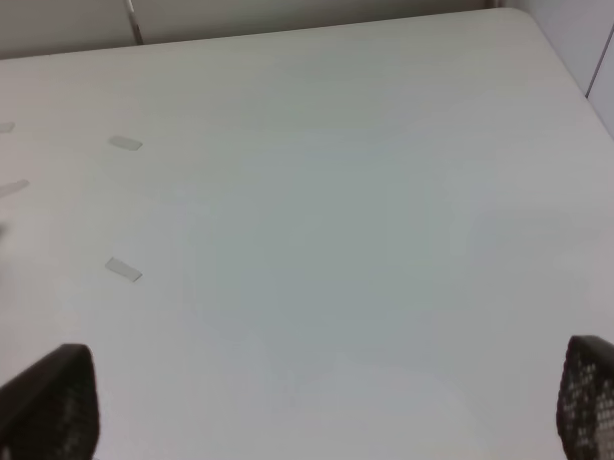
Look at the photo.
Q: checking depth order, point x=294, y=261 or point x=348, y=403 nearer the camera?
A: point x=348, y=403
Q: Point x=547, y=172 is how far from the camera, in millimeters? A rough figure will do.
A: 526
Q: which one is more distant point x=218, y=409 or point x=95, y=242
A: point x=95, y=242
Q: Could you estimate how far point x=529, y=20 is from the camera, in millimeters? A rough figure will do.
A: 682
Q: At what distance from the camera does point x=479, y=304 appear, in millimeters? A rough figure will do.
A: 440
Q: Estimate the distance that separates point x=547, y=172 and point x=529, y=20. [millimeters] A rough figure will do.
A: 244
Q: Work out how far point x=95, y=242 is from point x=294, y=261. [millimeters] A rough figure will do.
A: 160
